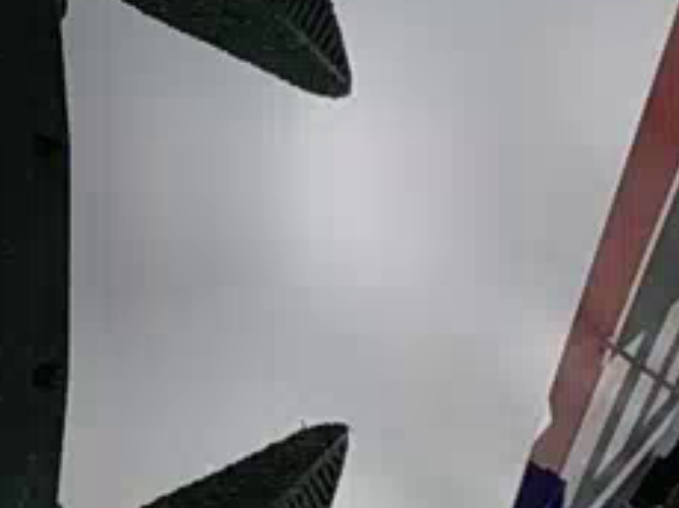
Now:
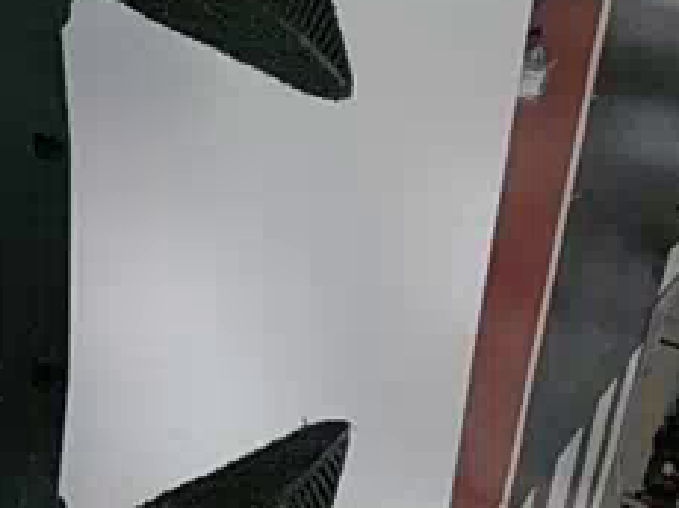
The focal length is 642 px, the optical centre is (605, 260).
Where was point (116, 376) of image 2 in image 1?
[295, 208]
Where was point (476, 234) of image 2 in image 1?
[632, 100]
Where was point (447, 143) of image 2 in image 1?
[617, 2]
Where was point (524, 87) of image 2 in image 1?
out of view
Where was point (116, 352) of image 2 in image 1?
[295, 188]
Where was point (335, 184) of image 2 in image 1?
[500, 41]
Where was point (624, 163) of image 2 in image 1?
out of view
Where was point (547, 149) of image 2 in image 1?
out of view
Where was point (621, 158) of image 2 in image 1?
out of view
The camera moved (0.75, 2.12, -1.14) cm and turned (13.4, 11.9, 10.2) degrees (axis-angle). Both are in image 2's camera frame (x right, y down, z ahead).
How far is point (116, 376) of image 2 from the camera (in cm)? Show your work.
Match in image 1: (295, 208)
Lens distortion: too large to triangulate
Depth: about 24.9 cm
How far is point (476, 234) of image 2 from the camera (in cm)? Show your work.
Match in image 1: (632, 100)
Lens distortion: small
Corrected for the turn = (632, 100) rotated by (-13.4, -11.9, -10.2) degrees = (484, 261)
Shift in y = 261 - 234 = 27 px
Pixels from centre = 261 - 260 = 1 px
Depth = (focal length * move down - pixels from centre * move ahead) / shift = (642 * 2.12 - 1 * (-1.14)) / 27 = (1361.04 - (-1.14)) / 27 = 1362.18 / 27 = 50.5 cm
